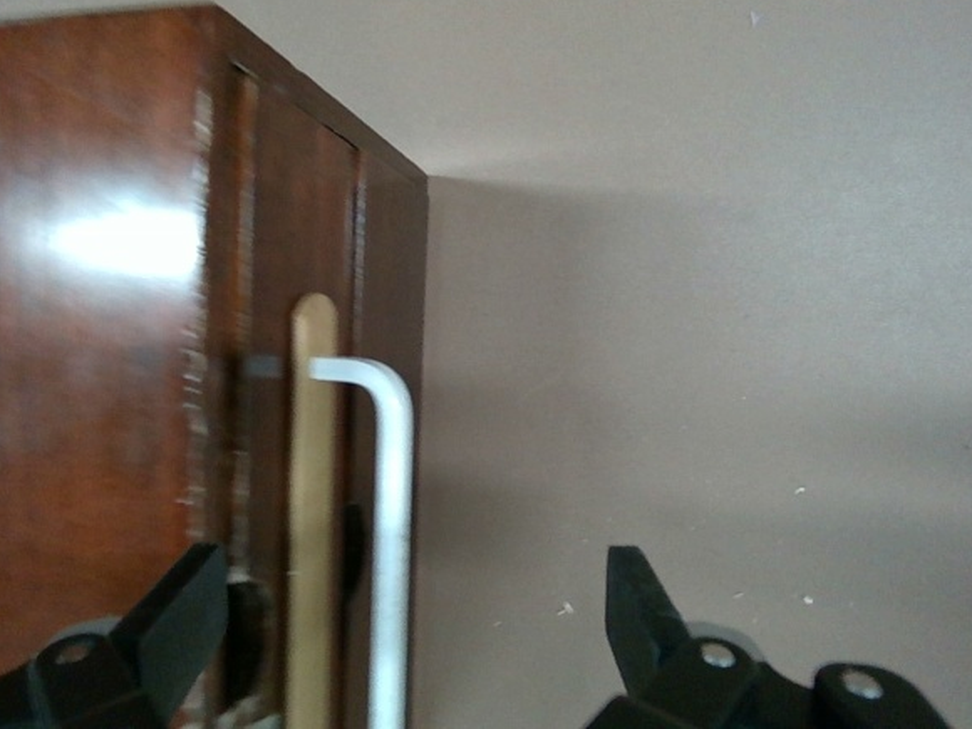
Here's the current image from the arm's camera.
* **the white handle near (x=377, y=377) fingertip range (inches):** 2.6
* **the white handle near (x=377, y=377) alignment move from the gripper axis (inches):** left: 0.6 and up: 1.8
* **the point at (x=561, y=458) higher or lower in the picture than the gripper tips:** higher
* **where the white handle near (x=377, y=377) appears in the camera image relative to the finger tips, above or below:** above
